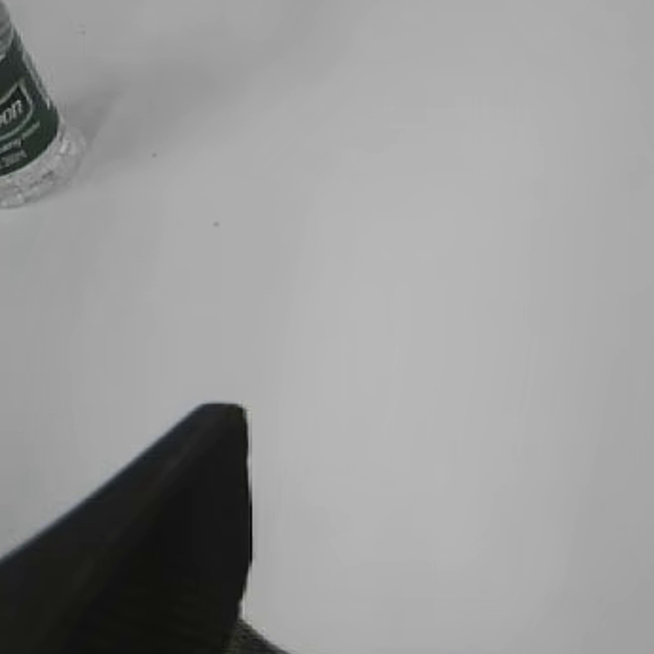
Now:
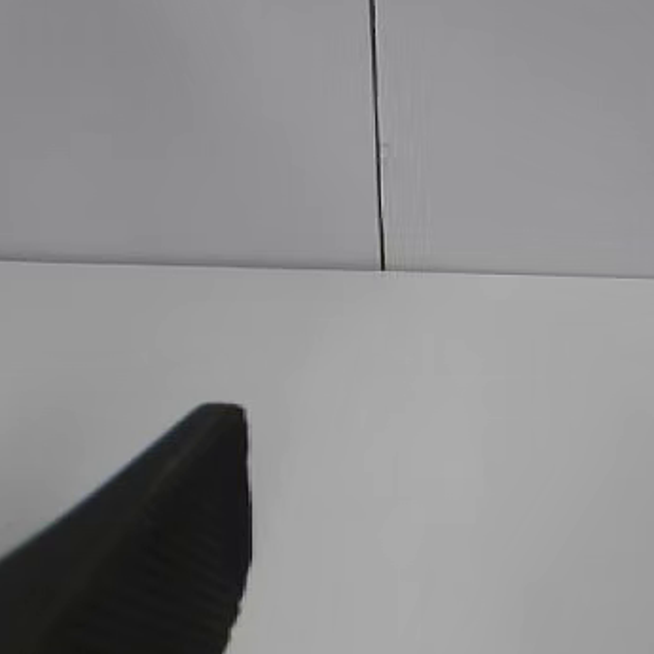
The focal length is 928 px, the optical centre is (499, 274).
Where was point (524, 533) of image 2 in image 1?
[613, 76]
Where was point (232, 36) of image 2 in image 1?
out of view
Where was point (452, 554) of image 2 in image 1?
[537, 92]
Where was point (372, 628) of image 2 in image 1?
[457, 152]
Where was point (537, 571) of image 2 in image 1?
[625, 111]
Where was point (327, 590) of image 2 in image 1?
[411, 117]
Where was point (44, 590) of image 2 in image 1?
on the gripper
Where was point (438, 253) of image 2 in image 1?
out of view
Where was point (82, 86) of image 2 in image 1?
out of view
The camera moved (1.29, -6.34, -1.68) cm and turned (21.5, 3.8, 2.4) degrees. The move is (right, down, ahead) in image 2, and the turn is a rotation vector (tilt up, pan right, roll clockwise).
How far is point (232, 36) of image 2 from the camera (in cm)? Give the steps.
Same point in image 1: out of view, so can't triangulate
Depth: about 67.1 cm
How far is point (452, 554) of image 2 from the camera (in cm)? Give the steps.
Same point in image 1: (537, 92)
Lens distortion: small
Without the rotation = (537, 92) rotated by (-21.5, -3.8, -2.4) degrees = (474, 444)
Shift in y = 444 - 554 = -110 px
Pixels from centre = 444 - 274 = 170 px
Depth = (focal length * move down - pixels from centre * move ahead) / shift = (928 * (-6.34) - 170 * (-1.68)) / (-110) = (-5883.52 - (-285.6)) / (-110) = -5597.92 / (-110) = 50.9 cm
